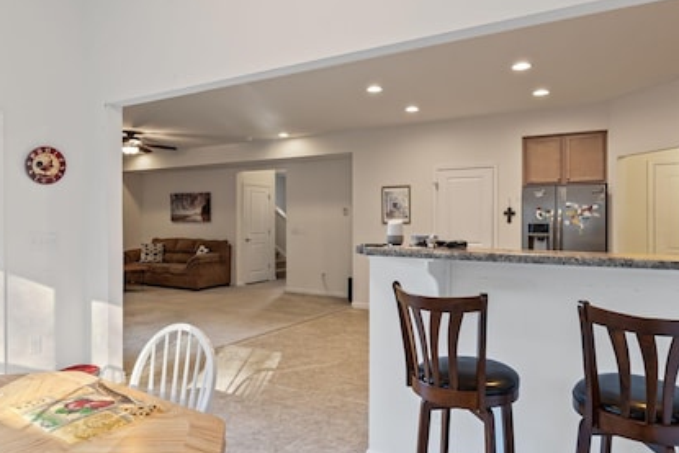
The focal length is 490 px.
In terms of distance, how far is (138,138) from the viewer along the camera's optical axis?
7.13m

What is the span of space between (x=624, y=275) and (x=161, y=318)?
18.6ft

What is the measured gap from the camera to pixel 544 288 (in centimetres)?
217

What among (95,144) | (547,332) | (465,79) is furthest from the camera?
(465,79)

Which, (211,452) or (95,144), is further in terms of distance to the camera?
(95,144)

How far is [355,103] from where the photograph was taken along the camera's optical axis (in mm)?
5443

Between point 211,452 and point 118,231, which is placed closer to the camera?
point 211,452

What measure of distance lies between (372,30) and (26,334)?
305 cm

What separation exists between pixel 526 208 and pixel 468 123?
1.33 metres

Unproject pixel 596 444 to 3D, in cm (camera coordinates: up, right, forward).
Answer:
(-95, 112, 215)

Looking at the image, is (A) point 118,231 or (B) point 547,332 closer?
(B) point 547,332

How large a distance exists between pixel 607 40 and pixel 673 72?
1266 millimetres

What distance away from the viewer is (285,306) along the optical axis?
7246mm

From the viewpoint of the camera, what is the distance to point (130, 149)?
749 centimetres

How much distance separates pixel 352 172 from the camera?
7.40 meters

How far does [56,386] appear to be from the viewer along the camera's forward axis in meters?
1.70

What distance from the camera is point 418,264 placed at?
2454 mm

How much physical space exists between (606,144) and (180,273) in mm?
6906

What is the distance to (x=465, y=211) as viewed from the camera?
20.8 feet

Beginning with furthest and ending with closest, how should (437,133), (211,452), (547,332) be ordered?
(437,133)
(547,332)
(211,452)

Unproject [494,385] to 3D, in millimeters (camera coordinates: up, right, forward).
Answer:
(-590, 581, 1834)

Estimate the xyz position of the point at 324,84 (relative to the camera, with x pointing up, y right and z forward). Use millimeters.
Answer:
(1346, -136, 4579)

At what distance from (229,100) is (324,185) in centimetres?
333
